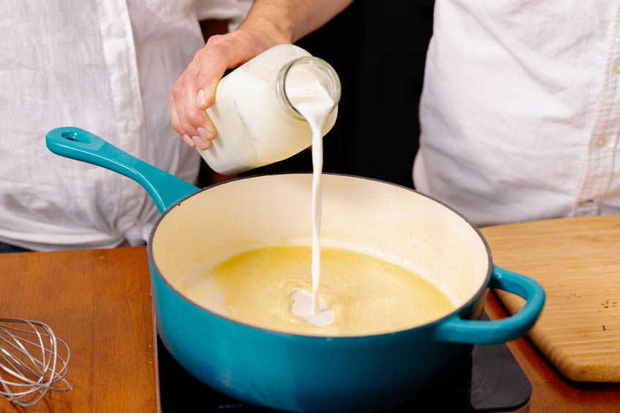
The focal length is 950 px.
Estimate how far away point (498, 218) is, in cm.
113.8
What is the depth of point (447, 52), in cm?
111.1
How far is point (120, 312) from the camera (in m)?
0.846
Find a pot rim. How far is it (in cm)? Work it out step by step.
Pixel: (308, 335)
Endpoints: (147, 254), (489, 277)
Size in the image = sqrt((489 - 147)^2 + (277 - 254)^2) = 343 px
Physical size ≈ 24.3 cm
Depth = focal length * physical size / size in the image = 950 * 24.3 / 343 = 67.3 cm
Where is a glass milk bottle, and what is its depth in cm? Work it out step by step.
Pixel: (267, 109)
Endpoints: (211, 167), (315, 58)
Size in the image = sqrt((315 - 211)^2 + (167 - 58)^2) = 151 px
Physical size ≈ 12.9 cm
Depth = focal length * physical size / size in the image = 950 * 12.9 / 151 = 81.2 cm
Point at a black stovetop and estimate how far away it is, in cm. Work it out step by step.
Pixel: (455, 393)
Endpoints: (160, 390), (528, 384)
Size in the image = sqrt((528 - 160)^2 + (390 - 384)^2) = 368 px
Physical size ≈ 27.7 cm
Depth = focal length * physical size / size in the image = 950 * 27.7 / 368 = 71.5 cm
